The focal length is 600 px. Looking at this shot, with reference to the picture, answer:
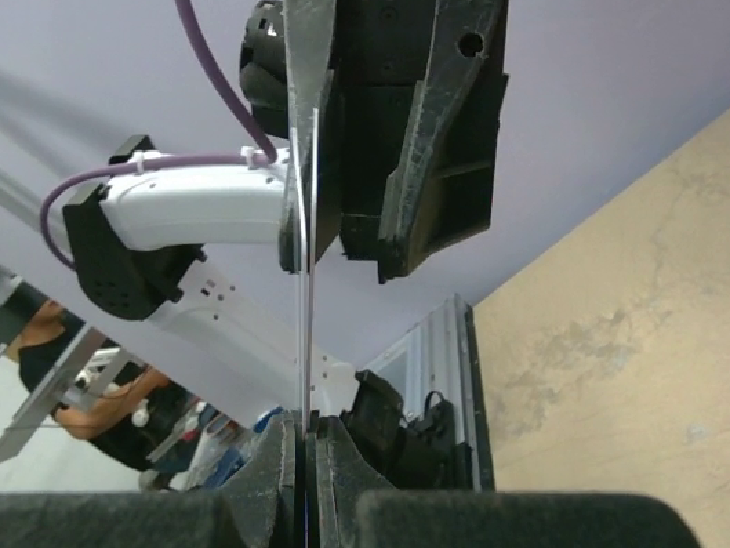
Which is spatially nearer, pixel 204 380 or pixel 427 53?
pixel 427 53

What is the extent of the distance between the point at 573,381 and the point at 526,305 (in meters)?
0.16

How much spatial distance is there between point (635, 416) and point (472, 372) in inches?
9.64

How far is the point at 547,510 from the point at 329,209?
169 millimetres

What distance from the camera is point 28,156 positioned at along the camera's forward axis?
854mm

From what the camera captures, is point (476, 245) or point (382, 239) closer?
point (382, 239)

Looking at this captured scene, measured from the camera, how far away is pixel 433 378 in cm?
76.9

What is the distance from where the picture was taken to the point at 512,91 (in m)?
0.70

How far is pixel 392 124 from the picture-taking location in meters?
0.22

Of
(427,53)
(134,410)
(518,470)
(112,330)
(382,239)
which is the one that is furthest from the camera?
(134,410)

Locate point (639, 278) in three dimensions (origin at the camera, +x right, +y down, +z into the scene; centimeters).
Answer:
(26.3, 0.4, 59.9)

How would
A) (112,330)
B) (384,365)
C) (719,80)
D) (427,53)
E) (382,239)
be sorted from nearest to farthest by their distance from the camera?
1. (382,239)
2. (427,53)
3. (719,80)
4. (384,365)
5. (112,330)

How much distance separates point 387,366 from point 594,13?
0.52 m

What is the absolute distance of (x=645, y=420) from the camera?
1.606 ft

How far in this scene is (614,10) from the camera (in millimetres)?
643

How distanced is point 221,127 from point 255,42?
486 mm

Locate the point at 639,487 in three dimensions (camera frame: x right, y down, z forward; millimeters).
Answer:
(202, 159, 455)

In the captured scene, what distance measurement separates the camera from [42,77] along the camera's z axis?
778mm

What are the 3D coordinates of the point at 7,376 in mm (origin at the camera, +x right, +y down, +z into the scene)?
(-2072, 593, 3284)

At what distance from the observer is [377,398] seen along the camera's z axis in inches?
22.82

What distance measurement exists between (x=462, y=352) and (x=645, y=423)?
29.0 centimetres

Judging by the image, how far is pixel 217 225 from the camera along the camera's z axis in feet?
1.34
